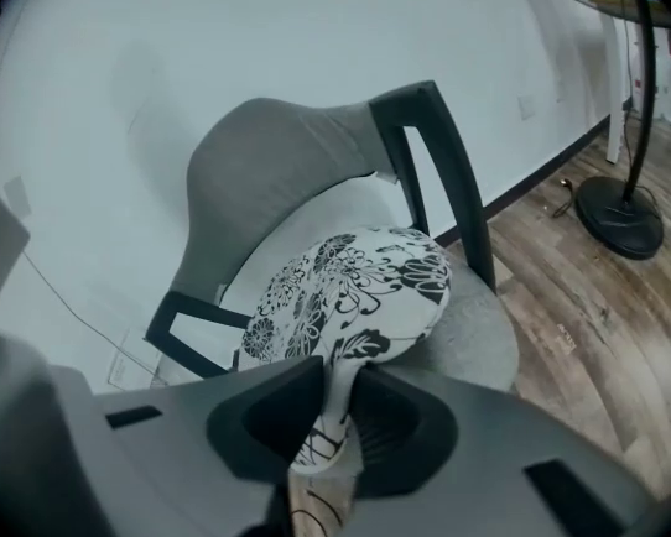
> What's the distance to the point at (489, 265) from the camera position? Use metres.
Maybe 0.18 metres.
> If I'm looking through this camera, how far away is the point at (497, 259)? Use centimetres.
Approximately 58 centimetres.
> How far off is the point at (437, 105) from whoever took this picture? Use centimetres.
Roughly 10 centimetres from the viewpoint.
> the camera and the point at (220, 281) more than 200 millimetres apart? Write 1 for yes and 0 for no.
1
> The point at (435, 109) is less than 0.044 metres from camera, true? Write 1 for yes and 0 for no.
0
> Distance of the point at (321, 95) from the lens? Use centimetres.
About 34 centimetres.
